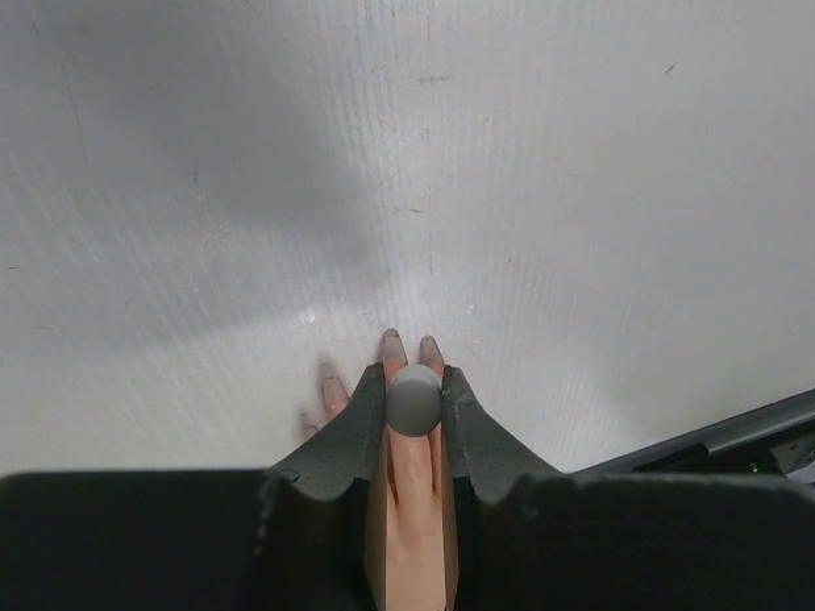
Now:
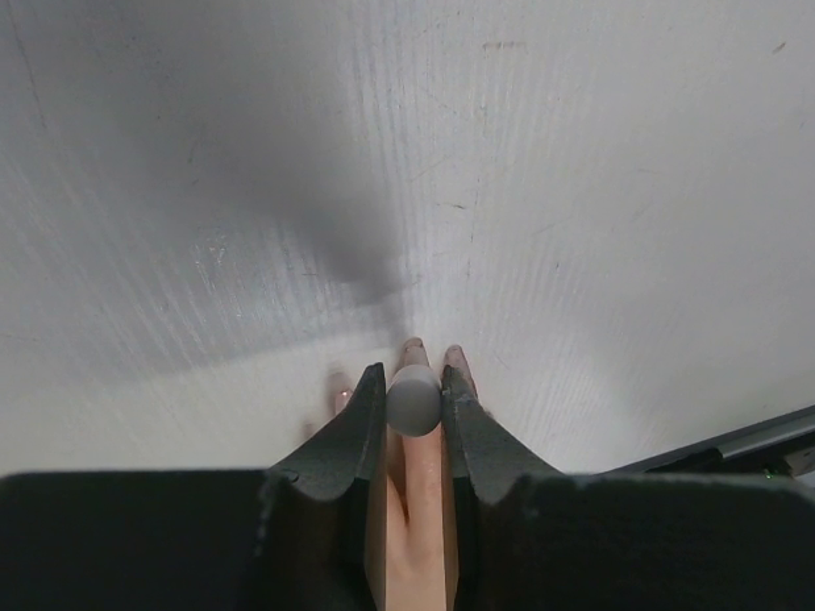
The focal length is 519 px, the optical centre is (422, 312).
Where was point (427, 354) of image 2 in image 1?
[403, 344]
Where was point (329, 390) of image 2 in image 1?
[320, 378]
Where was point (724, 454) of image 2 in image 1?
[710, 449]
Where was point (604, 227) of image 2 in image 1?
[547, 225]
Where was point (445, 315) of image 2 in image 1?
[415, 307]
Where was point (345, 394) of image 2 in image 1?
[333, 381]
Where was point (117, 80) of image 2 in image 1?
[140, 120]
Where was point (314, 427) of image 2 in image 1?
[310, 417]
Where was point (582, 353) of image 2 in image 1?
[547, 343]
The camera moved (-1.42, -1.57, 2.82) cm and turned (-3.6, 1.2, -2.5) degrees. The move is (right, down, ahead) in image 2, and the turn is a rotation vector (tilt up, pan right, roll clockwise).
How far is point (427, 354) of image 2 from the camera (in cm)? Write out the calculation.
Match in image 1: (403, 344)
Lens distortion: small
Corrected for the turn = (403, 344) rotated by (3.6, -1.2, 2.5) degrees = (391, 310)
Disparity in y = 310 - 354 = -44 px
Pixels from centre = 310 - 312 = -2 px
Depth = (focal length * move down - pixels from centre * move ahead) / disparity = (519 * (-1.57) - (-2) * 2.82) / (-44) = (-814.83 - (-5.64)) / (-44) = -809.19 / (-44) = 18.4 cm
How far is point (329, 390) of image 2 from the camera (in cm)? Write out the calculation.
Match in image 1: (320, 378)
Lens distortion: small
Corrected for the turn = (320, 378) rotated by (3.6, -1.2, 2.5) degrees = (307, 341)
Disparity in y = 341 - 390 = -49 px
Pixels from centre = 341 - 312 = 29 px
Depth = (focal length * move down - pixels from centre * move ahead) / disparity = (519 * (-1.57) - 29 * 2.82) / (-49) = (-814.83 - 81.78) / (-49) = -896.61 / (-49) = 18.3 cm
